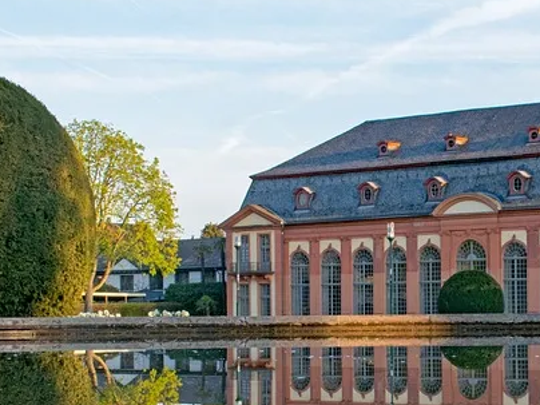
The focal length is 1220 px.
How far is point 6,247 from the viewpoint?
3124cm

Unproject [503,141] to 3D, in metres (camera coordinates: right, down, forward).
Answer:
(10.63, -2.82, 55.22)

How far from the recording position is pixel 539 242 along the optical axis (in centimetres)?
5203

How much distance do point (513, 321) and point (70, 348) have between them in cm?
1417

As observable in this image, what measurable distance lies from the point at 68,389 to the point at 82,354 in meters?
9.93

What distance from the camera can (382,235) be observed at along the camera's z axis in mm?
57037

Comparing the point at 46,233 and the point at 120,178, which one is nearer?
the point at 46,233

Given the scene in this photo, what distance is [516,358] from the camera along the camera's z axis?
19696 mm

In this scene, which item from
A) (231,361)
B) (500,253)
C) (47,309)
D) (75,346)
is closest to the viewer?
(231,361)

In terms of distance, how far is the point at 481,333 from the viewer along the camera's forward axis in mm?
33719

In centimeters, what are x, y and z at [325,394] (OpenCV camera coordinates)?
(57, 198, 1250)

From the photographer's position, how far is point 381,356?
21.6m

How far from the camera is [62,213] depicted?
32.1 metres

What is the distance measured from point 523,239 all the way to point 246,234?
15510 millimetres

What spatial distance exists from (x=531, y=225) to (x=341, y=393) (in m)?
41.0

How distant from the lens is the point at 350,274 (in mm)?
58406

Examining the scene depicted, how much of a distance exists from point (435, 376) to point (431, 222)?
132 feet

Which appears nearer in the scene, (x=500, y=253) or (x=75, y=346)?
(x=75, y=346)

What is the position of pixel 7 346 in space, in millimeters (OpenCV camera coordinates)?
(-5503, 3046, 26078)

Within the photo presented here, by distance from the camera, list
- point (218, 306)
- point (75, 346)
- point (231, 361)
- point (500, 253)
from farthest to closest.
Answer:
point (218, 306)
point (500, 253)
point (75, 346)
point (231, 361)

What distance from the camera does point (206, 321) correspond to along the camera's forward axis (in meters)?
33.5

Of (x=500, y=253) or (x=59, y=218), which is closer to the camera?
(x=59, y=218)

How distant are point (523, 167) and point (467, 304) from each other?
15.0 metres
